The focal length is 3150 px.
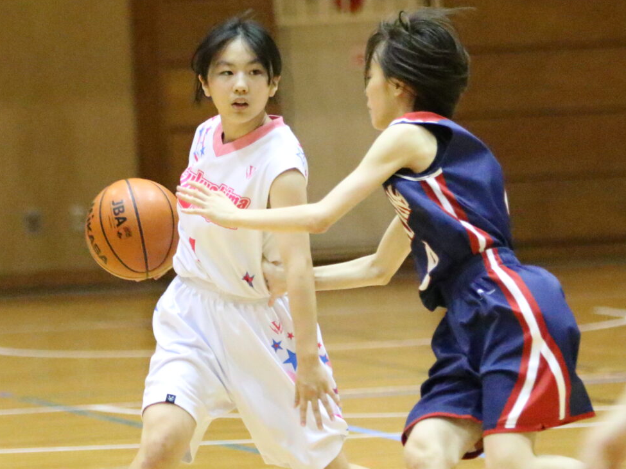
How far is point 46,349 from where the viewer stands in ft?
54.0

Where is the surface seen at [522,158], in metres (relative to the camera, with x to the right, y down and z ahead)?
(1.57, -0.57, 23.66)

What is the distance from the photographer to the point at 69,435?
11.2 m

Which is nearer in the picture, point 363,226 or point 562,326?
point 562,326

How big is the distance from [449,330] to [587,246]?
58.6 feet

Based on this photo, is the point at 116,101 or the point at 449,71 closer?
the point at 449,71

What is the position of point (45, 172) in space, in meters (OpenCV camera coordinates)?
(-1.95, -0.45, 22.96)

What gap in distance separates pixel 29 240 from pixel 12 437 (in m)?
11.9

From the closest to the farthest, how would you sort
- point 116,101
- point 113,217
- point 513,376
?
point 513,376, point 113,217, point 116,101

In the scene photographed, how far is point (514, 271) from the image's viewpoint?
6.05m

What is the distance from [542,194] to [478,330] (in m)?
17.8

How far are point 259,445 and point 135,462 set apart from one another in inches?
14.2

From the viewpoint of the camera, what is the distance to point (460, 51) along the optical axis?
6315 millimetres

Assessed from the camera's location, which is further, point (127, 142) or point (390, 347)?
point (127, 142)

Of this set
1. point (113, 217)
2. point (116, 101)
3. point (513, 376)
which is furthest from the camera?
point (116, 101)

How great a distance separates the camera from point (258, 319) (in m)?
6.64

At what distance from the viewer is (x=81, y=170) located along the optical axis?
22978 mm

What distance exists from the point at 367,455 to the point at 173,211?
2.70 meters

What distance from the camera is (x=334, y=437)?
21.6 ft

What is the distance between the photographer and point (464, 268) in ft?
20.1

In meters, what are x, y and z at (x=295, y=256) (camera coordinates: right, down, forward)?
(-0.04, 0.04, 6.32)

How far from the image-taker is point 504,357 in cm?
589

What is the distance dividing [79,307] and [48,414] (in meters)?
8.43
